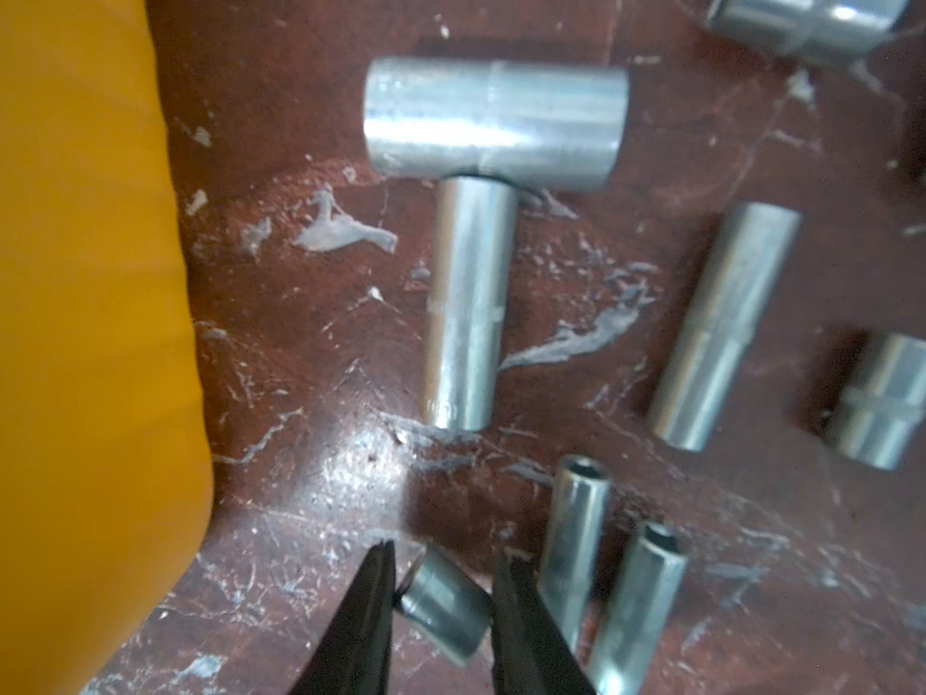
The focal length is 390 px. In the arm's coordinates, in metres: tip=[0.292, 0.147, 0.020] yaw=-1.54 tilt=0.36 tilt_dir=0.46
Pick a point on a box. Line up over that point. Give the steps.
Box: at (43, 300)
Going straight down, the gripper lands at: (448, 534)
Gap right in the image ≈ -0.064 m
Gap up in the image ≈ 0.061 m
Image right, in the arm's axes = (cos(yaw), sin(yaw)) = (cos(-1.54), sin(-1.54)) = (0.031, -1.000)
Image up, in the arm's axes = (-sin(yaw), cos(yaw)) = (1.000, 0.031)
Move = gap right × image right + gap up × image up = -0.064 × (0.031, -1.000) + 0.061 × (1.000, 0.031) = (0.059, 0.066) m
Goal = tip + move = (0.292, 0.147) + (0.059, 0.066) = (0.351, 0.213) m
Length of the move = √(0.059² + 0.066²) = 0.089 m
Lined up before moving (within 0.02 m)? 0.089 ≥ 0.02, so no
